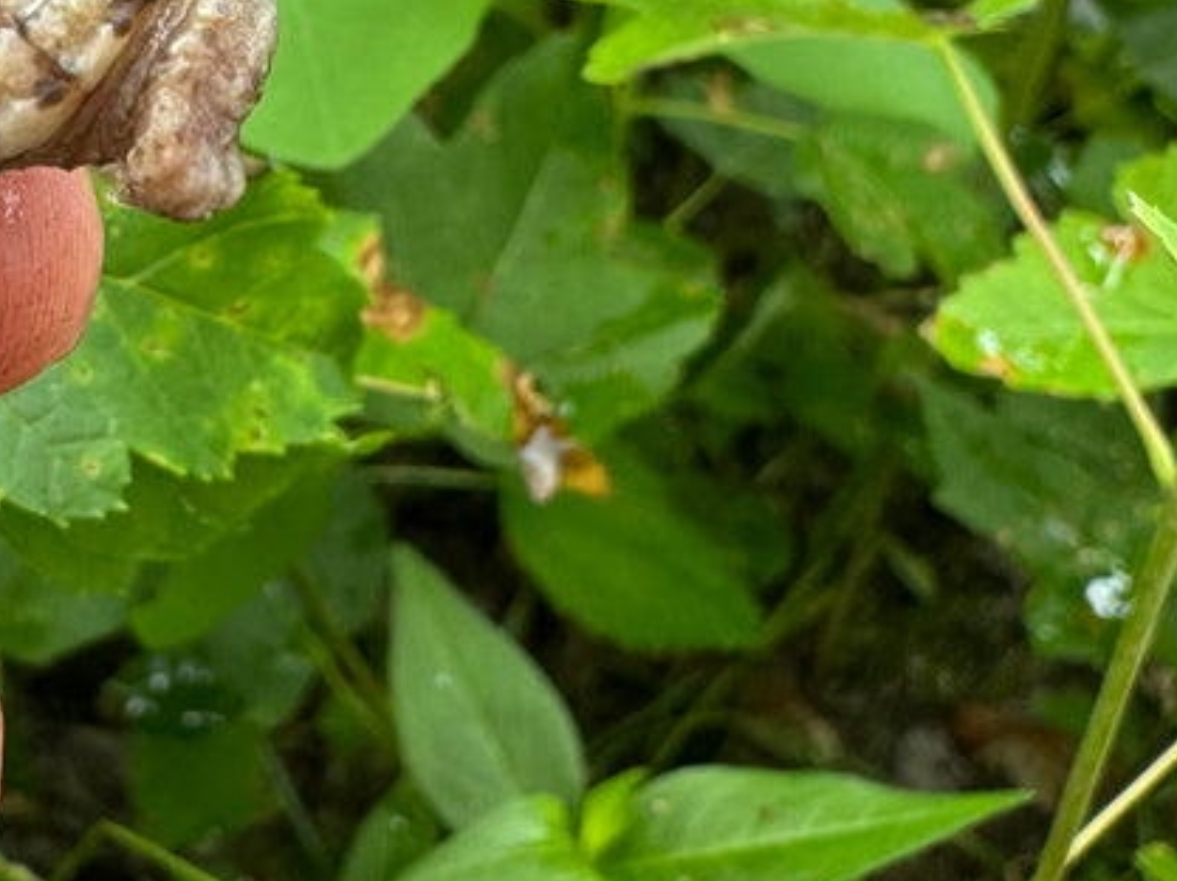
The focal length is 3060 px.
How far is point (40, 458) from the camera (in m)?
0.19
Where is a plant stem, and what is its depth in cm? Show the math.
Location: (1057, 266)
Edges: (946, 46), (1169, 472)
Size in pixels = sqrt((1169 - 946)^2 + (472 - 46)^2) = 481 px
Actual size ≈ 3.1 cm
Distance from the camera = focal length * actual size / size in pixels = 3060 * 3.1 / 481 = 19.7 cm
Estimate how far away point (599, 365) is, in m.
0.26
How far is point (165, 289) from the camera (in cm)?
20.2
